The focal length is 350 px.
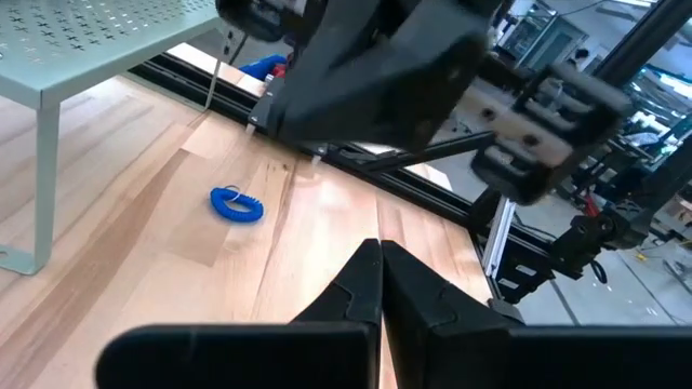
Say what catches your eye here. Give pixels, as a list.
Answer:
- blue band (236, 203)

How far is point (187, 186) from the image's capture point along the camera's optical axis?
37.9cm

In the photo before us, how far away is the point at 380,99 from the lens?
123 mm

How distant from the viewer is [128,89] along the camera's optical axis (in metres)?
0.453

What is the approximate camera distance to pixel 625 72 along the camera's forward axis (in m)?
0.462

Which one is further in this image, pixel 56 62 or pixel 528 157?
pixel 56 62

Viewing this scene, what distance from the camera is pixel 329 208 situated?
0.476 meters

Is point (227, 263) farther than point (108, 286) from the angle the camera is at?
Yes

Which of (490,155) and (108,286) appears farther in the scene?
(108,286)

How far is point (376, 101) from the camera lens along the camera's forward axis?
12.2 cm

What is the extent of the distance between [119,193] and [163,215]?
45 mm

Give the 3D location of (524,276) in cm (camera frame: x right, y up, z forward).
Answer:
(34.4, -15.3, 67.9)

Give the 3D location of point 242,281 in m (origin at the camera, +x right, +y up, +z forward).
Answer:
(-0.099, -0.078, 0.325)

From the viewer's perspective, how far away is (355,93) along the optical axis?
0.356ft

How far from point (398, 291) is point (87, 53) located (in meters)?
0.239

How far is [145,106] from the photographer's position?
44.5 centimetres

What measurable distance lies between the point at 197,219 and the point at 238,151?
0.145 meters

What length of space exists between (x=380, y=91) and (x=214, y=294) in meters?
0.252
